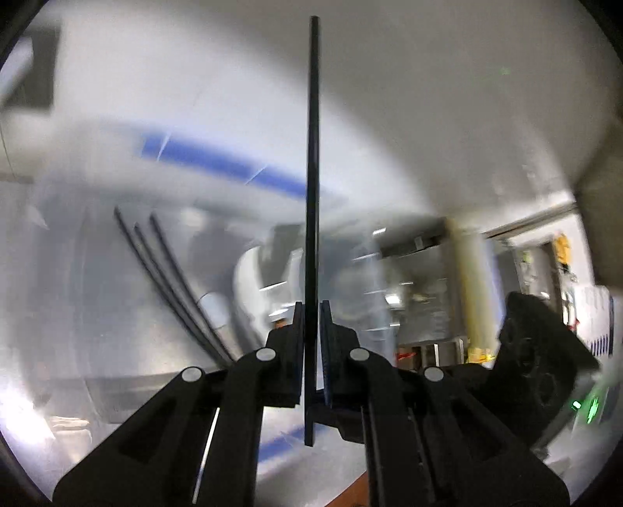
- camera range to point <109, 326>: 17.8 cm.
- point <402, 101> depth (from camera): 15.4 cm.
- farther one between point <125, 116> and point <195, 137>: Point <195, 137>.
